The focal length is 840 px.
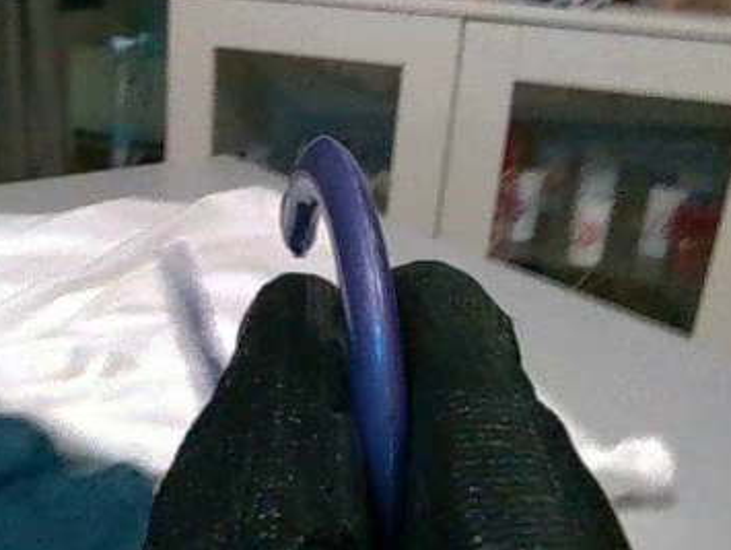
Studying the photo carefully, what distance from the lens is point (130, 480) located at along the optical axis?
33.8 centimetres

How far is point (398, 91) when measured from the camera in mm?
984

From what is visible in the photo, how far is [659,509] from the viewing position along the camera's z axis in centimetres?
40.1

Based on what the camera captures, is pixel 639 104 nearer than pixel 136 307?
No

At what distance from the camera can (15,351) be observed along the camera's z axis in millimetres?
426

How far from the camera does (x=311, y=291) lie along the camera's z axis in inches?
3.32

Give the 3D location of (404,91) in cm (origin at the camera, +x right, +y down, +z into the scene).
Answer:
(4.4, -21.2, 95.7)

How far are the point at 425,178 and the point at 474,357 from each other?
36.26 inches

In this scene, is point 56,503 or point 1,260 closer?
point 56,503

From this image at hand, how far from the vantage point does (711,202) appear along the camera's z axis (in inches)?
38.21

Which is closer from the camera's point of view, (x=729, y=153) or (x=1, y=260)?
(x=1, y=260)

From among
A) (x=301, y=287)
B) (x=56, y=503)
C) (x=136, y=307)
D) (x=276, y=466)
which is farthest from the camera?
(x=136, y=307)

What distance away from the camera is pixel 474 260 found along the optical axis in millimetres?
690

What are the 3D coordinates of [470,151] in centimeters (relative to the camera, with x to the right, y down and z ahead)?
(11.8, -14.3, 96.3)

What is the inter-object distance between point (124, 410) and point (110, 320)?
94mm

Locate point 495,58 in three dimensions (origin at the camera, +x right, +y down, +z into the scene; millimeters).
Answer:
(142, -240, 923)

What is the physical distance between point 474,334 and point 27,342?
41.4cm

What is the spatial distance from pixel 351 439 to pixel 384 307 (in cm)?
1.3

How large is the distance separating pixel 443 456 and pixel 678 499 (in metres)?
0.381

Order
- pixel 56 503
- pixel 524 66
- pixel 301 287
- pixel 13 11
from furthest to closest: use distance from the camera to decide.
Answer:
1. pixel 13 11
2. pixel 524 66
3. pixel 56 503
4. pixel 301 287

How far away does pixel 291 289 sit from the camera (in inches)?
3.32

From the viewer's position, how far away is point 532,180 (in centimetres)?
103.6
